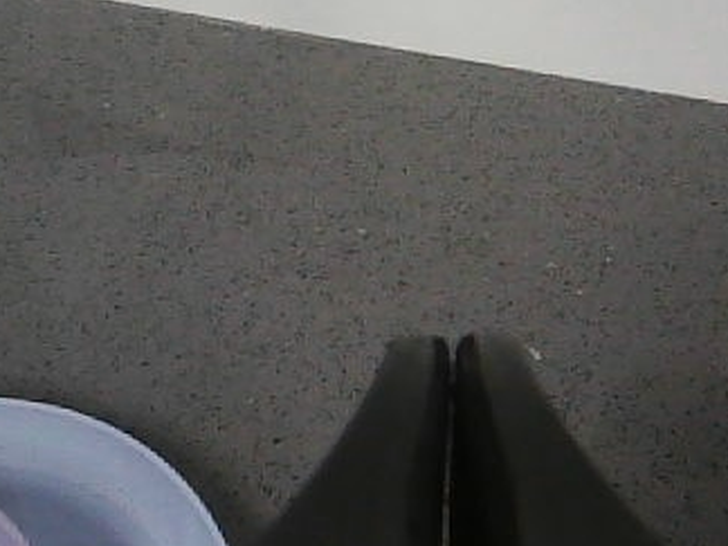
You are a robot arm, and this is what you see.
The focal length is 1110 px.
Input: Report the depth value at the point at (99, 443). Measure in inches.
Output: 16.6 inches.
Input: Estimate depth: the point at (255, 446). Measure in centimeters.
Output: 45.0 centimeters.
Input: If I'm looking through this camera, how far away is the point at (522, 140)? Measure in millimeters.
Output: 563 millimeters.
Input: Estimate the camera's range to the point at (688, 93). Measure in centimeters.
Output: 58.5 centimeters.
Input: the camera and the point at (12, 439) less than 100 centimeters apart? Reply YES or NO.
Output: YES.
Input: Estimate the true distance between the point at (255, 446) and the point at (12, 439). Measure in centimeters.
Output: 8.8 centimeters.
